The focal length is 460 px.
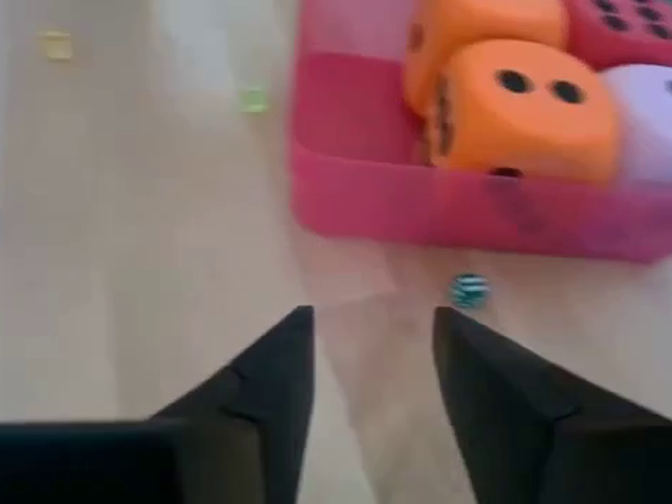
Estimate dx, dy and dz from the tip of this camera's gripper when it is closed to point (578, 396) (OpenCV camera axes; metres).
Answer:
(0.024, 0.002, -0.045)

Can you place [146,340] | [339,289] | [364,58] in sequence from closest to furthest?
[146,340] → [339,289] → [364,58]

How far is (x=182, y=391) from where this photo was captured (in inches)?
7.70

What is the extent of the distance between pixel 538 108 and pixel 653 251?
124 mm

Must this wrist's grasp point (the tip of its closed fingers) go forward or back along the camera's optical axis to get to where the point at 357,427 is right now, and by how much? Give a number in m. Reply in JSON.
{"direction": "forward", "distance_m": 0.089}

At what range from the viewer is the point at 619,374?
232 mm

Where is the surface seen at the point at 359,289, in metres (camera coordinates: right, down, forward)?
(0.012, 0.019, 0.236)

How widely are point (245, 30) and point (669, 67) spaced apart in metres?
0.278

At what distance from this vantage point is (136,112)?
10.98 inches

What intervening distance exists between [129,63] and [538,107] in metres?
0.256

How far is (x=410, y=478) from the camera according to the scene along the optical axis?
0.191m

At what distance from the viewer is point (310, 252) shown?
0.243m

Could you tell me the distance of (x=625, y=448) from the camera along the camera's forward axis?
4.6 cm

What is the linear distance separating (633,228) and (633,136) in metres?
0.052

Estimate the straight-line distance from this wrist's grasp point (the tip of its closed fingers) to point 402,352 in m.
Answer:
0.118

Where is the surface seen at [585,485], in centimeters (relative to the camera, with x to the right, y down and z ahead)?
(2.9, 2.7, 5.2)

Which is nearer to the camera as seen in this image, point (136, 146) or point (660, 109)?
point (660, 109)

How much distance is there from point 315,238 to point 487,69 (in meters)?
0.120

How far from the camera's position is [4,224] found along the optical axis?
22.5 cm

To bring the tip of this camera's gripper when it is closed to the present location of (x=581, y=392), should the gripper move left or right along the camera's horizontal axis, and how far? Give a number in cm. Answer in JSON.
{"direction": "right", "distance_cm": 2.5}

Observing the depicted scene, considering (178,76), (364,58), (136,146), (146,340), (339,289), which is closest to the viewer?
(146,340)

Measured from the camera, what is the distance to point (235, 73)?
31.2 cm

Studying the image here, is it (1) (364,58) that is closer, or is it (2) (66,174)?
(2) (66,174)

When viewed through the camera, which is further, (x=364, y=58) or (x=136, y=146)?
(x=364, y=58)

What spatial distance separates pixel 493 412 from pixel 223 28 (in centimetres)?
34.3

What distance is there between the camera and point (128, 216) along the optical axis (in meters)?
0.239

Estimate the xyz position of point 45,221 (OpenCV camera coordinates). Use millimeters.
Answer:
(-148, -15, 229)
